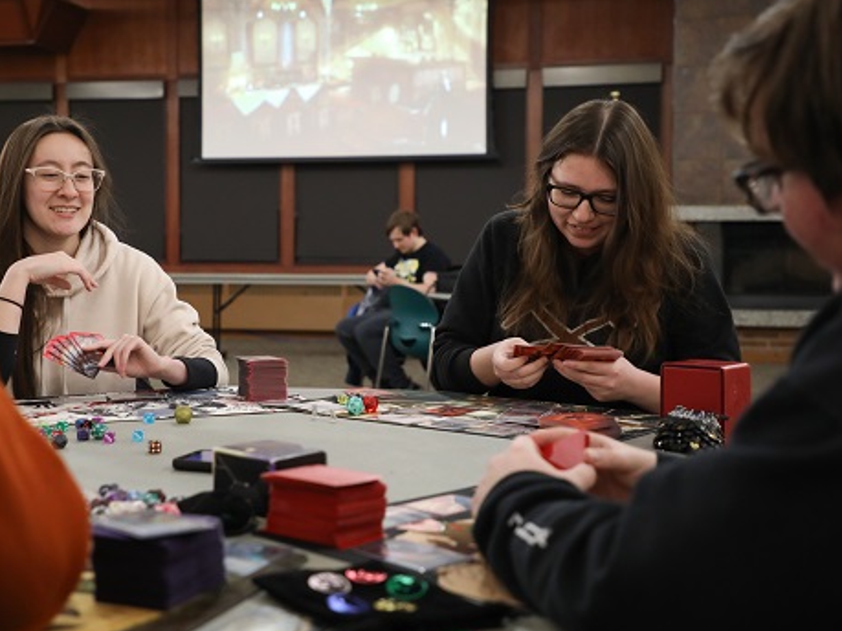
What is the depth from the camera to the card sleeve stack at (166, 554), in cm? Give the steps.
Edge pixels: (91, 560), (224, 560)
True size across the view ~ 13.7 cm
Apparent size = 224 - 91 = 133 px
Focal length ~ 1060 px
Distance = focal length * true size / apparent size = 1060 * 13.7 / 133 = 109.2 cm
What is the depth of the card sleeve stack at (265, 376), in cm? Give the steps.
Edge pixels: (237, 379), (287, 379)
True size across the view ~ 12.2 cm
Apparent size = 287 - 237 = 50 px
Distance = focal length * true size / apparent size = 1060 * 12.2 / 50 = 258.6 cm
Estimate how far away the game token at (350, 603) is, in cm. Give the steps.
Edge pixels: (326, 604), (369, 606)
True size across the view ~ 4.3 cm
Apparent size = sqrt((369 - 326)**2 + (606 - 604)**2) = 43 px
Distance = focal length * true size / apparent size = 1060 * 4.3 / 43 = 106.0 cm
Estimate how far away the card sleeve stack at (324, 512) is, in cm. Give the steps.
Edge pixels: (268, 507), (386, 507)
True size across the view ~ 14.7 cm
Apparent size = 386 - 268 = 118 px
Distance = focal length * true size / apparent size = 1060 * 14.7 / 118 = 132.1 cm
